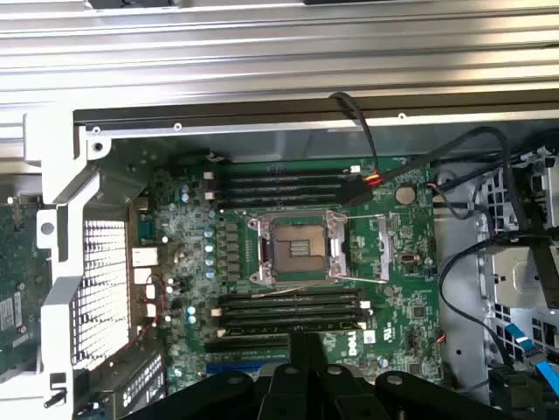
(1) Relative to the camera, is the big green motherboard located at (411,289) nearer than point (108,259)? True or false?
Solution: false
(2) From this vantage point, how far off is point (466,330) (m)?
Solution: 0.365 metres
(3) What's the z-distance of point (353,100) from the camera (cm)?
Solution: 20.3 centimetres
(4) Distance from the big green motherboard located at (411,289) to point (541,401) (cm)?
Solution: 13.2 centimetres
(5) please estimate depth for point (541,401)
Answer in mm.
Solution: 280 millimetres
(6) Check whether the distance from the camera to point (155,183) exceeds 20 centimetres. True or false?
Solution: true
